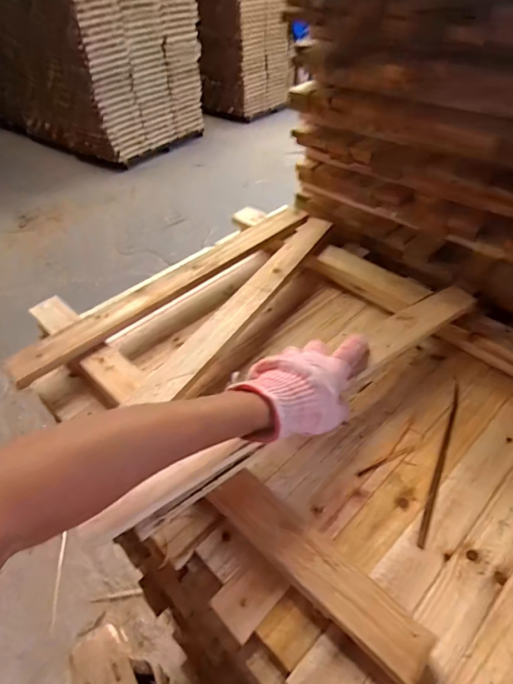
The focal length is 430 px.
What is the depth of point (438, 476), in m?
0.451
